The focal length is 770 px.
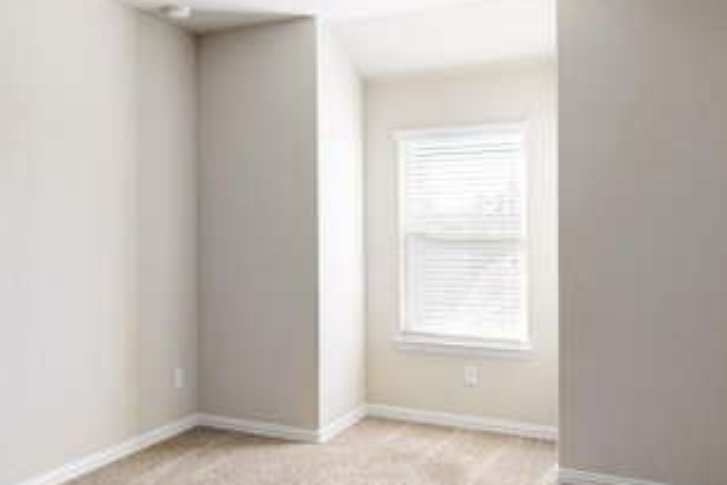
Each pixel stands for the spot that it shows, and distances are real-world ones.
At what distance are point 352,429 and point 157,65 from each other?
266 cm

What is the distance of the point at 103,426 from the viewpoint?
163 inches

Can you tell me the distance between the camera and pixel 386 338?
18.0 feet

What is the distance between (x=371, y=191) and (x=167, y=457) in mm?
2329

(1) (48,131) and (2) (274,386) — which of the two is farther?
(2) (274,386)

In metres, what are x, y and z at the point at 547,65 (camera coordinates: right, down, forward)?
(1.11, -1.11, 5.08)

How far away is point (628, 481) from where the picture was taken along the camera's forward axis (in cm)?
406

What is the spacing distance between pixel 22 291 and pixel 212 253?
1556mm

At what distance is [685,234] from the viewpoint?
12.9 ft

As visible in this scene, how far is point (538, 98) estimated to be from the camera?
5.11 metres

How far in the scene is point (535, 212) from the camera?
516cm

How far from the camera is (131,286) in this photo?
14.4 ft

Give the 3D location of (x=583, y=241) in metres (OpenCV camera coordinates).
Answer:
(1.06, -0.01, 4.11)

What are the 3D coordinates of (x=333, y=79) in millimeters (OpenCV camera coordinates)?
(-211, -1045, 4942)

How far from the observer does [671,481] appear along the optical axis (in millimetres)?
3999

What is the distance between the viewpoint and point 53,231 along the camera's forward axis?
12.3 ft

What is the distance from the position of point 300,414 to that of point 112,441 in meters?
1.17

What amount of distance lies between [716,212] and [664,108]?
539 mm

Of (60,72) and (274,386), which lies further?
(274,386)

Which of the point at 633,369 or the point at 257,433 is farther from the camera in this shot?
the point at 257,433

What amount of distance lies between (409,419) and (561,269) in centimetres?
176
